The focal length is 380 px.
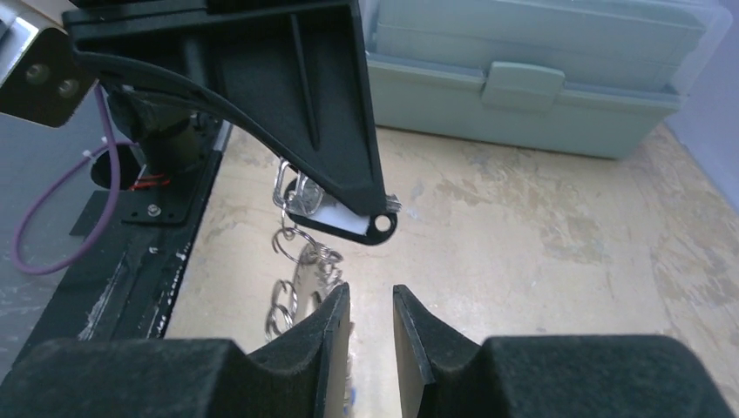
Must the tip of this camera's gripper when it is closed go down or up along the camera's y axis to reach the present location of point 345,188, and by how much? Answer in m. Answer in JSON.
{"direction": "up", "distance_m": 0.036}

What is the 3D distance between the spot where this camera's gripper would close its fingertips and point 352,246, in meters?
0.286

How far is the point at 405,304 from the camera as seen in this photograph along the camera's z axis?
0.114 meters

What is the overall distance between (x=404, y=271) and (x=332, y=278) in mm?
79

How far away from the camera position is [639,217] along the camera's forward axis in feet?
1.624

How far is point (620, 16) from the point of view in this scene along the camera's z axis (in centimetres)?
41.5

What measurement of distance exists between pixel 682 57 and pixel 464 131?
0.264 m

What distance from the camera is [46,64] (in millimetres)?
152

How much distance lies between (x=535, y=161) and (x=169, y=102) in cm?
50.2

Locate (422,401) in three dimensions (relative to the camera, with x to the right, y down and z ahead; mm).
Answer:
(8, 32, 63)

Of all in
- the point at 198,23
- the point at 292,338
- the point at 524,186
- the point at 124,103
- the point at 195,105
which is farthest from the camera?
the point at 524,186

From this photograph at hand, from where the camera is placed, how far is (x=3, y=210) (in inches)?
16.46

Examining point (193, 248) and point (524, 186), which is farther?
point (524, 186)

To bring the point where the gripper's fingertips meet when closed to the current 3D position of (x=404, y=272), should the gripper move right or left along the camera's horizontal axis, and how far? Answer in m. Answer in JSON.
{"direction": "right", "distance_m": 0.033}

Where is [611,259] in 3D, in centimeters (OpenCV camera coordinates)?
(28.0, 5.4, 44.8)

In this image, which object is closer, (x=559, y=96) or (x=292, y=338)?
(x=292, y=338)

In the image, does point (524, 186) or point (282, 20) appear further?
point (524, 186)

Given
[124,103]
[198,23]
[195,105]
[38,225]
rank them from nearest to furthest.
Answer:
[198,23], [195,105], [124,103], [38,225]

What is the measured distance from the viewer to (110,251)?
0.398 metres

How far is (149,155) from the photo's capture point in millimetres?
434

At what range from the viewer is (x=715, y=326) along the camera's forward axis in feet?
1.319

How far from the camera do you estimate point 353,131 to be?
14.8 centimetres

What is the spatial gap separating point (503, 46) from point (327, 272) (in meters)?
0.336

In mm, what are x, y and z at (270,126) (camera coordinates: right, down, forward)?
(-41, -34, 145)

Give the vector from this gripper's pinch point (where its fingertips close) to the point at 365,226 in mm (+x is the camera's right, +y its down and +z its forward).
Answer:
(-3, -21, 8)

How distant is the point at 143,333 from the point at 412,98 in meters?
0.410

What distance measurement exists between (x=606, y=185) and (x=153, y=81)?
56.3 cm
